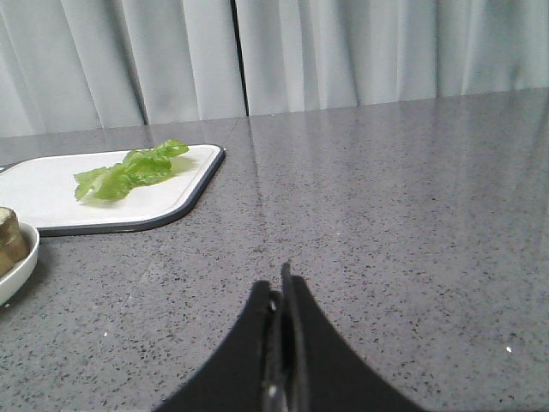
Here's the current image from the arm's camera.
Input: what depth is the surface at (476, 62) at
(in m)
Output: 0.705 meters from the camera.
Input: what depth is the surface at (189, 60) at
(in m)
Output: 0.757 meters from the camera.
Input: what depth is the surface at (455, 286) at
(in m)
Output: 0.266 meters from the camera.
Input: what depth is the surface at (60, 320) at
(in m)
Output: 0.278 meters from the camera.
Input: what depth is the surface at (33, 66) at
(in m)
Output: 0.764 meters from the camera.
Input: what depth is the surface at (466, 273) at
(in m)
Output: 0.277 meters from the camera.
